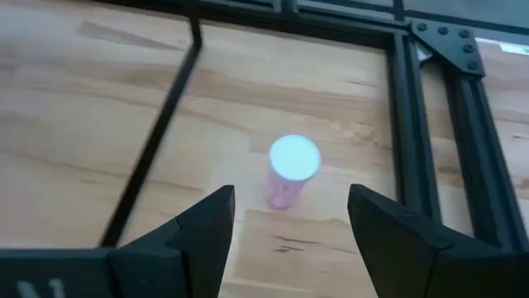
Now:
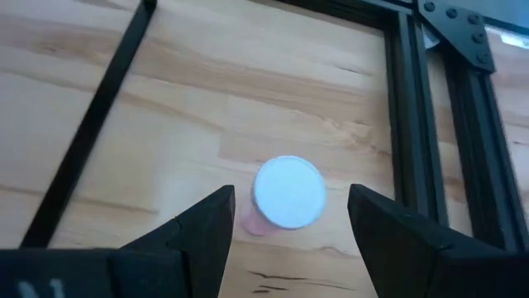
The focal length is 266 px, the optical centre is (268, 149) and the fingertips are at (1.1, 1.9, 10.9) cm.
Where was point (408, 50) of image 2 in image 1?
[403, 63]
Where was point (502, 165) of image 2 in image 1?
[493, 155]
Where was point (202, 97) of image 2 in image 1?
[236, 109]
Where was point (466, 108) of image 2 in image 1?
[460, 108]
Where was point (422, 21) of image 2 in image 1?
[416, 39]
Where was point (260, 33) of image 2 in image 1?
[282, 59]
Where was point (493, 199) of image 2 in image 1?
[484, 182]
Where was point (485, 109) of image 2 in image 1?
[476, 108]
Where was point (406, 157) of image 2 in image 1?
[403, 151]
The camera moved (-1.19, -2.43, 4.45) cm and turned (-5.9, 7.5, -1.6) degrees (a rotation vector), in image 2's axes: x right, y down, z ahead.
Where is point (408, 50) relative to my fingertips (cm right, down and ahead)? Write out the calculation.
In image 1: (403, 63)
Lens distortion: small
With the camera's turn undone = (403, 63) rotated by (5.9, -7.5, 1.6) degrees = (368, 41)
Parallax in x = 368 - 408 = -40 px
Pixels from centre = 368 - 268 = 100 px
Depth = (focal length · move right - pixels from centre · move ahead) / parallax = (266 · (-1.19) - 100 · 4.45) / (-40) = (-316.54 - 445) / (-40) = -761.54 / (-40) = 19.0 cm
Right of the camera ≈ 10.1 cm
Down from the camera ≈ -7.2 cm
From the fingertips = (right, down, depth) - fingertips = (10.1, -7.2, 19.0) - (1.1, 1.9, 10.9) = (9.0, -9.1, 8.1) cm
Between the fingers? no
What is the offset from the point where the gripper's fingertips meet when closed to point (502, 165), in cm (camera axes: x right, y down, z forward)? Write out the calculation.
In image 1: (493, 155)
Lens distortion: small
With the camera's turn undone = (493, 155) rotated by (5.9, -7.5, 1.6) degrees = (439, 134)
Parallax in x = 439 - 502 = -63 px
Pixels from centre = 439 - 268 = 171 px
Depth = (focal length · move right - pixels from centre · move ahead) / parallax = (266 · (-1.19) - 171 · 4.45) / (-63) = (-316.54 - 760.95) / (-63) = -1077.49 / (-63) = 17.1 cm
Right of the camera ≈ 15.3 cm
Down from the camera ≈ 1.1 cm
From the fingertips = (right, down, depth) - fingertips = (15.3, 1.1, 17.1) - (1.1, 1.9, 10.9) = (14.2, -0.8, 6.2) cm
Between the fingers? no
